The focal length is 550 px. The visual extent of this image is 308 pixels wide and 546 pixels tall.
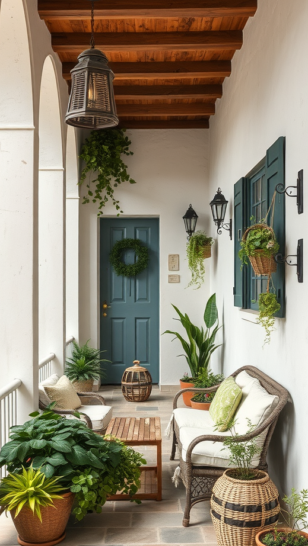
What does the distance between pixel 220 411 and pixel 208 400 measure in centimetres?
173

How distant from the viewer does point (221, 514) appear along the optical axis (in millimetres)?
2749

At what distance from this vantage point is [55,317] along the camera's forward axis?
526 cm

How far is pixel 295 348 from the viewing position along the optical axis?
2947 mm

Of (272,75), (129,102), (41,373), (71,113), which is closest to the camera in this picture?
(71,113)

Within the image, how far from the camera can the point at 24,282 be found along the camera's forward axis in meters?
3.66

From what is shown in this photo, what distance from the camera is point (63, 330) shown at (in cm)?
529

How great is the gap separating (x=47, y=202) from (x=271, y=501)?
11.6ft

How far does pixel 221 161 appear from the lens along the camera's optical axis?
6035 mm

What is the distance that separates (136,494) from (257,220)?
86.0 inches

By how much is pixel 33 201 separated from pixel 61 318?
178cm

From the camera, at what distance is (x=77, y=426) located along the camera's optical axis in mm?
3138

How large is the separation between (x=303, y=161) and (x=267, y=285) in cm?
97

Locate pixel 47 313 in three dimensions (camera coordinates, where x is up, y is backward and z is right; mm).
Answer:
(-390, -5271, -1024)

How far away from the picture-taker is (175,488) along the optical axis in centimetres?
370

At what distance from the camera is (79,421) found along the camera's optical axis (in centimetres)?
328

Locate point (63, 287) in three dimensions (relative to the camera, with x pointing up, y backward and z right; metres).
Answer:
(-0.14, -5.32, -0.88)

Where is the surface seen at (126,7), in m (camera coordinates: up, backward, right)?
(1.95, -4.08, -0.20)

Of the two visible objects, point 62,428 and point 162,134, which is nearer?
point 62,428

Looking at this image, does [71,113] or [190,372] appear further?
[190,372]

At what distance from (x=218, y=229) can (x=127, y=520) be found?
346 cm

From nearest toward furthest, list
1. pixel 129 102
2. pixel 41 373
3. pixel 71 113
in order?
pixel 71 113 → pixel 41 373 → pixel 129 102

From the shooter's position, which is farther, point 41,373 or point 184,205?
point 184,205
